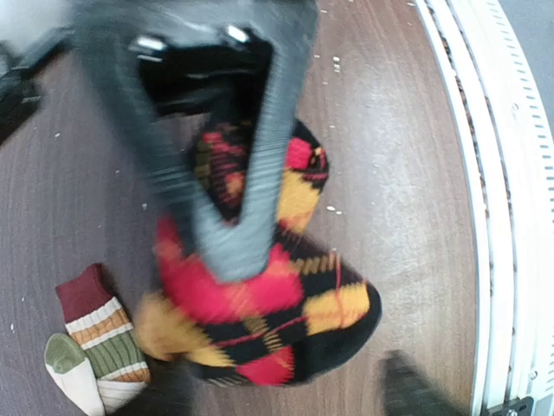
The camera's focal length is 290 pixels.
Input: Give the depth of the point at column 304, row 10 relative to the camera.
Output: Depth: 2.7 inches.
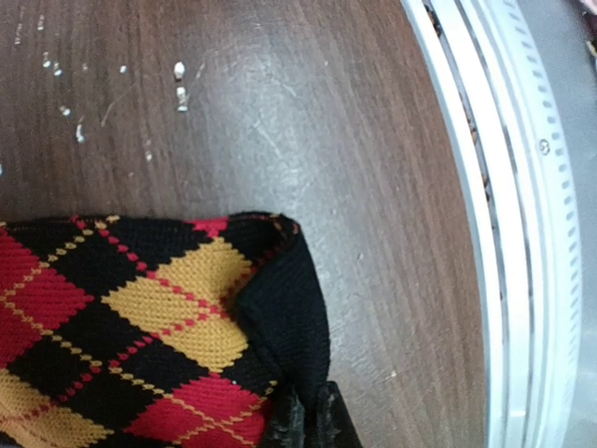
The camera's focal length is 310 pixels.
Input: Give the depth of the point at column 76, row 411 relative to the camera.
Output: Depth: 2.5 inches.
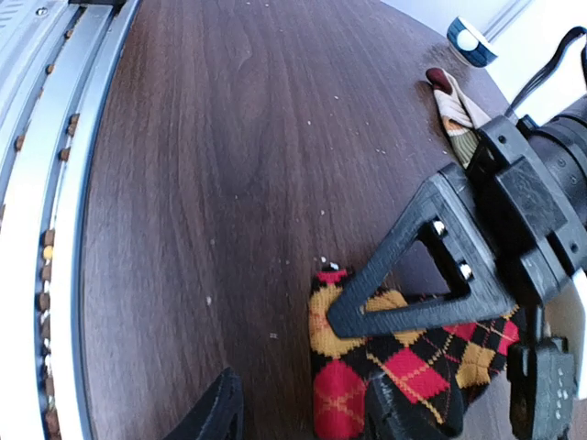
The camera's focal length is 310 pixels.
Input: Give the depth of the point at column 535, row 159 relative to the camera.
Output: Depth: 3.4 inches.
